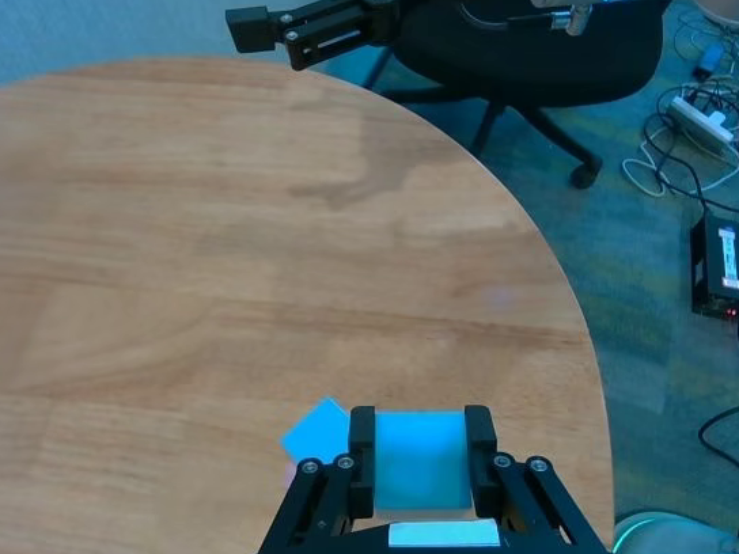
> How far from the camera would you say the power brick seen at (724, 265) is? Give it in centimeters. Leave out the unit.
112.1
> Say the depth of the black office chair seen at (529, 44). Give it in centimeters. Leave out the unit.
95.6
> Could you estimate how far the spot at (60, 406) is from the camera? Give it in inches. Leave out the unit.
12.1
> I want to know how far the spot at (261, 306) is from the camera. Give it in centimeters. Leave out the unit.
33.9
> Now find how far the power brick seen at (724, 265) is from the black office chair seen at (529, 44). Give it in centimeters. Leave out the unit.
64.5
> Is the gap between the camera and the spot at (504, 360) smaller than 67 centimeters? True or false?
true
